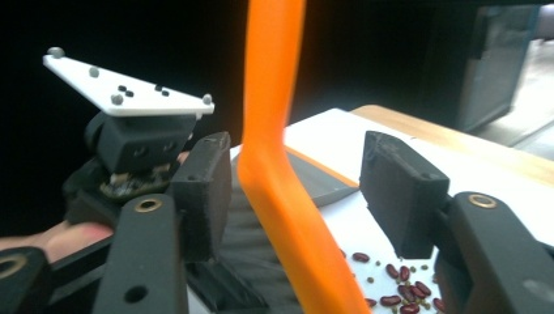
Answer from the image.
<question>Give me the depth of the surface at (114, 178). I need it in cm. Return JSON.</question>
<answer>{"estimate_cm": 16.4}</answer>
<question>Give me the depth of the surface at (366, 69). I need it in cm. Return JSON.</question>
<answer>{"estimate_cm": 128.0}</answer>
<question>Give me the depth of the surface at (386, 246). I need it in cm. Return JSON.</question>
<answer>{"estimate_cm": 30.1}</answer>
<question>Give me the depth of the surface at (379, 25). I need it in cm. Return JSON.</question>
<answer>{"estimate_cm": 122.8}</answer>
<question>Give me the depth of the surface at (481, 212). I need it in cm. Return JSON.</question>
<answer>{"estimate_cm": 6.6}</answer>
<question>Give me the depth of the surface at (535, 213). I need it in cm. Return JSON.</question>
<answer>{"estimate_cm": 30.9}</answer>
